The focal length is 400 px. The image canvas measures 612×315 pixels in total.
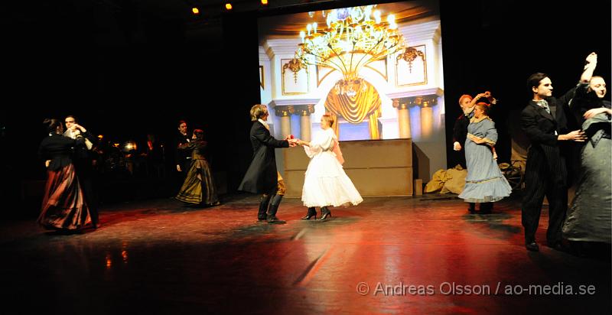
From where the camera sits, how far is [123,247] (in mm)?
4055

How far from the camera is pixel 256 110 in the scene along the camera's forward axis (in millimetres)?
5066

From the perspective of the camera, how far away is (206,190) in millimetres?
7160

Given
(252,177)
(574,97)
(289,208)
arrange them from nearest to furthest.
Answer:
(574,97)
(252,177)
(289,208)

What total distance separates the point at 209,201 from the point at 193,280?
14.7 ft

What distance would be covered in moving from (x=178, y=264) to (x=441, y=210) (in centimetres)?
388

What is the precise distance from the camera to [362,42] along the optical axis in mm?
8125

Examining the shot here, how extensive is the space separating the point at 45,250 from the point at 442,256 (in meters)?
3.84

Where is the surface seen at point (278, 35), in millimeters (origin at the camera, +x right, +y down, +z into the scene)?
(-638, -2787, 9156)

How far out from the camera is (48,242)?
14.7 ft

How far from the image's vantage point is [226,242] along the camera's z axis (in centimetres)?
407

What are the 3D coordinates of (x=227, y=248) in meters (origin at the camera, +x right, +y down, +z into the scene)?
(-0.75, 0.86, 3.82)

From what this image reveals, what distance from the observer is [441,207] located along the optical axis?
19.9 ft

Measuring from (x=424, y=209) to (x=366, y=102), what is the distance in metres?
3.20

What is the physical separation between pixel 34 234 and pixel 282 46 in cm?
606

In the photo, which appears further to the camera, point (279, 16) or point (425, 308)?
point (279, 16)

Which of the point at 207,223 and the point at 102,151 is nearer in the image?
the point at 207,223

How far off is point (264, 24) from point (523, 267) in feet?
26.0

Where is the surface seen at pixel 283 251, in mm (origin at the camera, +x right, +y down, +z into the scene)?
(-202, 838, 3582)

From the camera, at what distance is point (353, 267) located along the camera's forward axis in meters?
2.96

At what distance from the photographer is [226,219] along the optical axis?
18.8ft

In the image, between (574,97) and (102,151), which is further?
(102,151)

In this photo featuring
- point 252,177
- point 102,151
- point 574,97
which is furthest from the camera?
point 102,151
